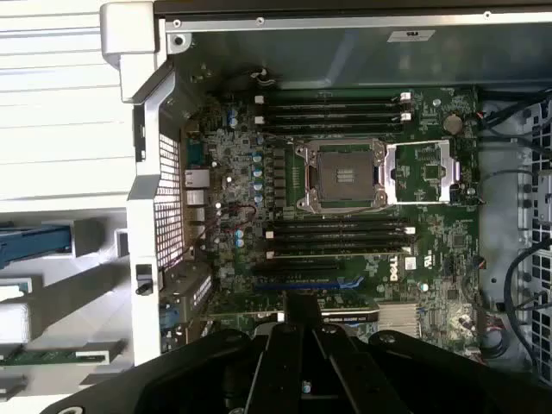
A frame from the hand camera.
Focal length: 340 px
[INFO] the green motherboard at 344,250 depth value: 14 inches
[INFO] the empty processor socket at 344,177 depth value: 14 inches
[INFO] the point at 318,68 depth value: 12 inches
[INFO] the point at 271,60 depth value: 11 inches
[INFO] the point at 417,244 depth value: 14 inches
[INFO] the point at 164,128 depth value: 10 inches
[INFO] the point at 416,78 z distance from camera: 13 inches
